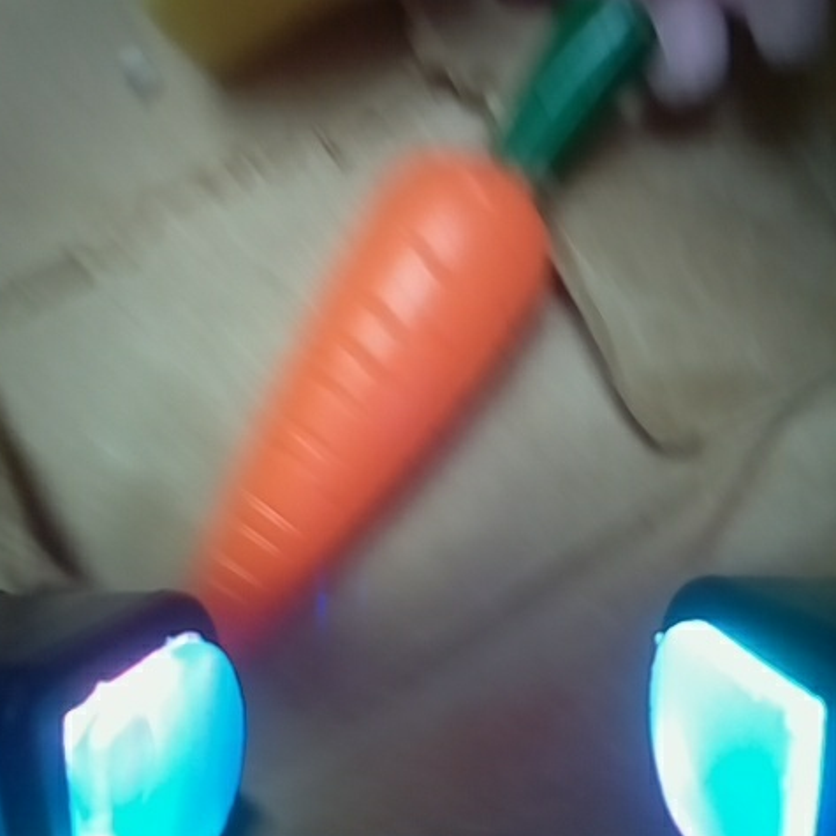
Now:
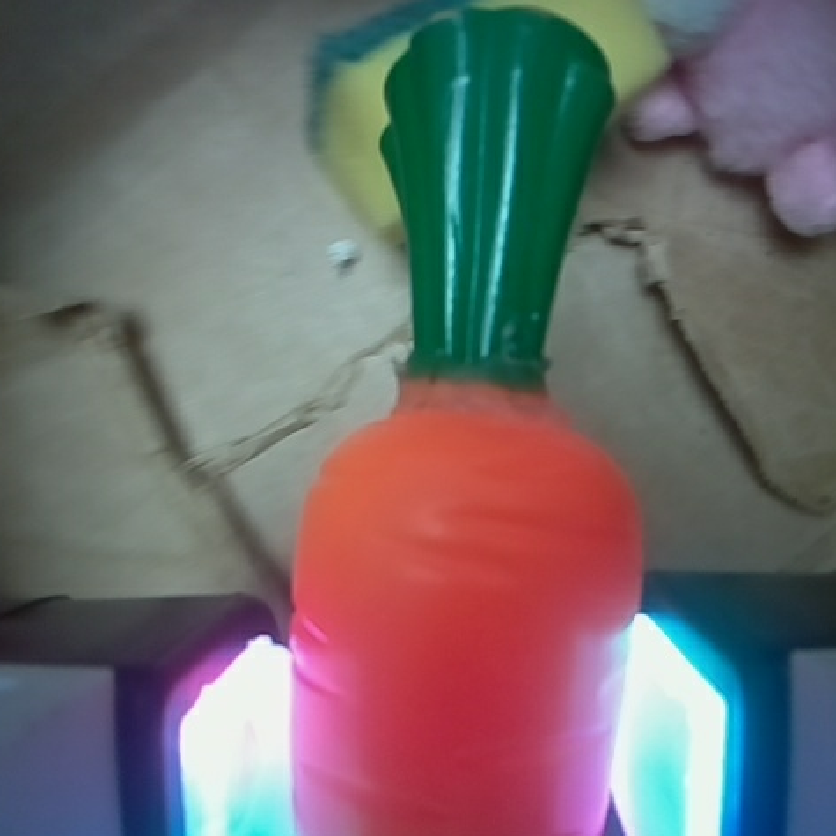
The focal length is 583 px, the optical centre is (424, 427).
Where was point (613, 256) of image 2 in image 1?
[458, 118]
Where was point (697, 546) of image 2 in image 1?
[530, 469]
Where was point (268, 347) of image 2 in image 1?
[45, 183]
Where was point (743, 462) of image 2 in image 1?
[593, 373]
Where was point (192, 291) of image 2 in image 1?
out of view
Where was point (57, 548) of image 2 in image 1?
out of view
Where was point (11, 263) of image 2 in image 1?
out of view
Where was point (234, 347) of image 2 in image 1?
[8, 180]
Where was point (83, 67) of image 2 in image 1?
out of view
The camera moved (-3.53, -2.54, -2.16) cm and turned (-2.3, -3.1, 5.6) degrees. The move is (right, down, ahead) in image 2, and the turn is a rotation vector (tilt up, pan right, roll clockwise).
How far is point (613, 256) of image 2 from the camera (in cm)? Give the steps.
Match in image 1: (458, 118)
Lens distortion: small
Without the rotation = (458, 118) rotated by (2.3, 3.1, -5.6) degrees = (459, 83)
Shift in y = 83 - 256 = -173 px
Pixels from centre = 83 - 427 = -344 px
Depth = (focal length × move down - pixels from centre × move ahead) / shift = (583 × (-2.54) - (-344) × (-2.16)) / (-173) = (-1480.82 - 743.04) / (-173) = -2223.86 / (-173) = 12.9 cm
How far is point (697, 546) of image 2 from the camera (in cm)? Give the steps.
Match in image 1: (530, 469)
Lens distortion: small
Without the rotation = (530, 469) rotated by (2.3, 3.1, -5.6) degrees = (565, 434)
Shift in x = 565 - 697 = -132 px
Pixels from centre = 565 - 424 = 141 px
Depth = (focal length × move right - pixels from centre × move ahead) / shift = (583 × (-3.53) - 141 × (-2.16)) / (-132) = (-2057.99 - (-304.56)) / (-132) = -1753.43 / (-132) = 13.3 cm
